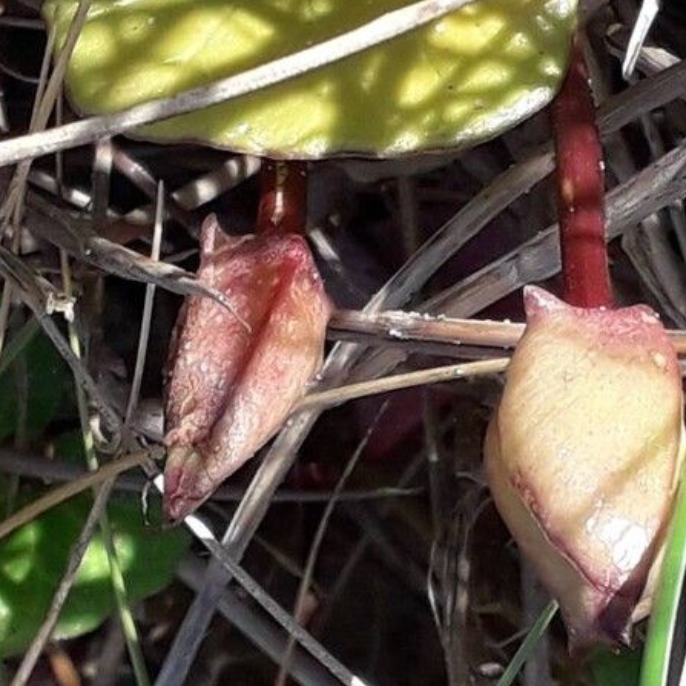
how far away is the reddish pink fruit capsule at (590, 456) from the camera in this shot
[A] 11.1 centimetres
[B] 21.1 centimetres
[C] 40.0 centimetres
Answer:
A
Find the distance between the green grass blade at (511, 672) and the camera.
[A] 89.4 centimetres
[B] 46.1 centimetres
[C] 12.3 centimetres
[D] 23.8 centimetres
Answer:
C
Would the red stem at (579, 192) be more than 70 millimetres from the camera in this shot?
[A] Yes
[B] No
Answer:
A
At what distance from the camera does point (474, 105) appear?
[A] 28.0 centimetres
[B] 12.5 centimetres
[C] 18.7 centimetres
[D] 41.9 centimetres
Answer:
B
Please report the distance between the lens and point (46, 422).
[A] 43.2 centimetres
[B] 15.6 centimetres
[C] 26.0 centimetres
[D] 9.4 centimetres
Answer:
B
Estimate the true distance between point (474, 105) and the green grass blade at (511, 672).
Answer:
3.2 centimetres
